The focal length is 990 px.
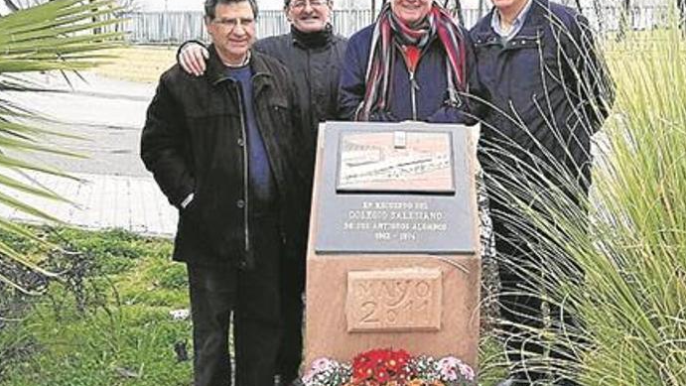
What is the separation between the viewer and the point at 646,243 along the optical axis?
117 inches

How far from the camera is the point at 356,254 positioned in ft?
10.5

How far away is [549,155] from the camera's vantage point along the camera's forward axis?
354 centimetres

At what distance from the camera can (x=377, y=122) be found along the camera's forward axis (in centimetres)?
367

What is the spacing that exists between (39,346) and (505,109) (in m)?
2.73

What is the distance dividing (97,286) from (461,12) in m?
3.18

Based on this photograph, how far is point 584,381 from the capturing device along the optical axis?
10.7ft

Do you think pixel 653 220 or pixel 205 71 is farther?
pixel 205 71

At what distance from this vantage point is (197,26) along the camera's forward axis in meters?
32.7

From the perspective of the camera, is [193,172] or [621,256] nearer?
[621,256]

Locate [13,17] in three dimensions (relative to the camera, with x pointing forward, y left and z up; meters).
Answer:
(3.26, 1.08, 0.57)

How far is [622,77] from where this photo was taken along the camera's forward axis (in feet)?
10.8

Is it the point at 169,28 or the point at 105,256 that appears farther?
the point at 169,28

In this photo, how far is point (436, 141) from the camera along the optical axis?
346cm

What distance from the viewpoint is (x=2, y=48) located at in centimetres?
303

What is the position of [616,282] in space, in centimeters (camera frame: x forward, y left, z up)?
(309, -86, -28)

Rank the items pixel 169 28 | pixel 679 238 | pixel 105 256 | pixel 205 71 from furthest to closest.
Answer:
pixel 169 28
pixel 105 256
pixel 205 71
pixel 679 238

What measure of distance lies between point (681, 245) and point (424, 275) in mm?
790

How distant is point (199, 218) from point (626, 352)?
1584 mm

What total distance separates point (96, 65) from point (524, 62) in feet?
5.09

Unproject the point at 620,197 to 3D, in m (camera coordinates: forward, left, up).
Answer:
(3.12, -0.88, -0.02)

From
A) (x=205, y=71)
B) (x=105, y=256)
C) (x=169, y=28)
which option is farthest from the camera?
(x=169, y=28)

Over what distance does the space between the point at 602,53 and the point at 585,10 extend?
0.57 metres
